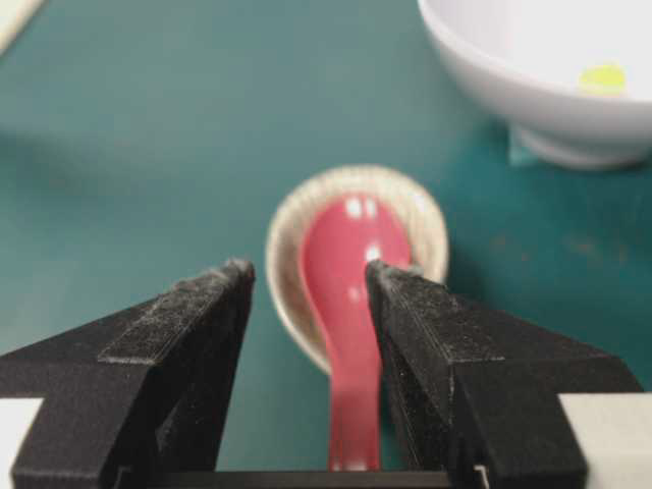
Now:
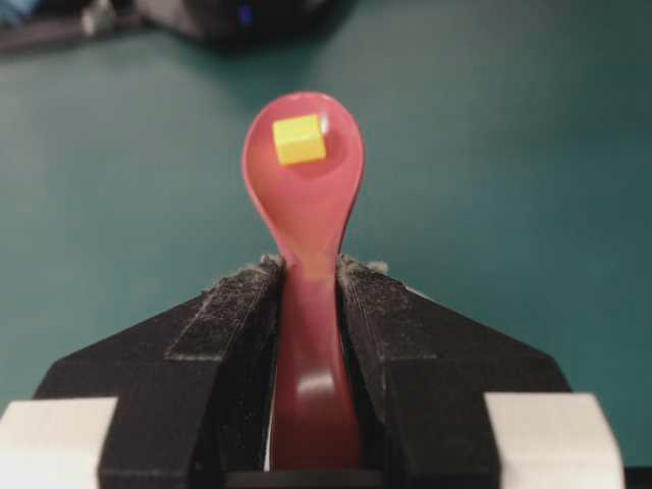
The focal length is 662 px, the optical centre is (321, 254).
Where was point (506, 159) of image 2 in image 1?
out of view
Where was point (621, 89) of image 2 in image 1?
out of view
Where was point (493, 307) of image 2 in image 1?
out of view
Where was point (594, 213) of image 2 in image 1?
out of view
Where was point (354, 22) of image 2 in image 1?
out of view
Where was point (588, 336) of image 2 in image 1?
out of view
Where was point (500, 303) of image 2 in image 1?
out of view
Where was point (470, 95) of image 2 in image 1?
out of view
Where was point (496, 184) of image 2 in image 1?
out of view
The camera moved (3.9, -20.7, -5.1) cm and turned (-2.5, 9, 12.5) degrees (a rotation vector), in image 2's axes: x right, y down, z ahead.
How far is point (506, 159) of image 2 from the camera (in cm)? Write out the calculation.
Match in image 1: out of view, so can't triangulate
Depth ≈ 47.1 cm
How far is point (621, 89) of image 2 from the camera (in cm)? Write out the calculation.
Match in image 1: out of view, so can't triangulate
Depth ≈ 49.4 cm
